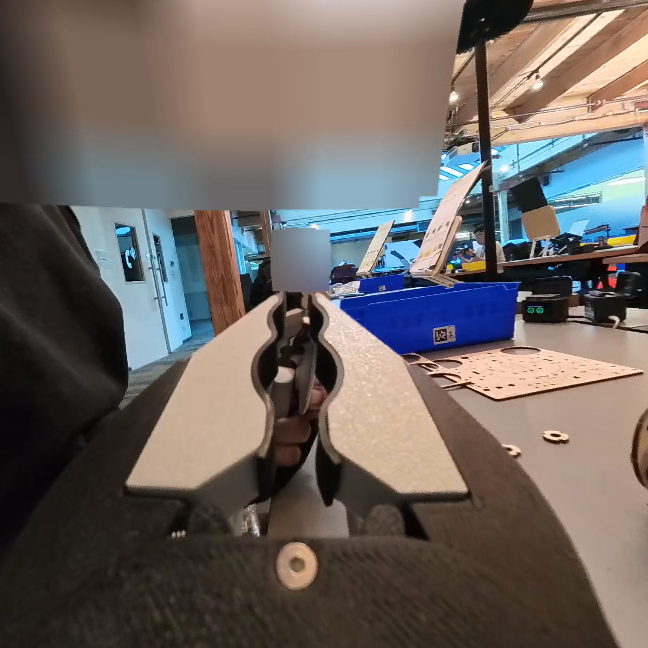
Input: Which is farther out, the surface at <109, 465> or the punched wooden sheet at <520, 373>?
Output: the punched wooden sheet at <520, 373>
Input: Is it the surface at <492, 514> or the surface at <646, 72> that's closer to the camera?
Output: the surface at <492, 514>
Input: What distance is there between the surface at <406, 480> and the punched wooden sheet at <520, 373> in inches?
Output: about 17.9 inches
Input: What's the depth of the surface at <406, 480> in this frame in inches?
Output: about 2.6 inches
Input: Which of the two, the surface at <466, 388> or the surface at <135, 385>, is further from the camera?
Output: the surface at <135, 385>
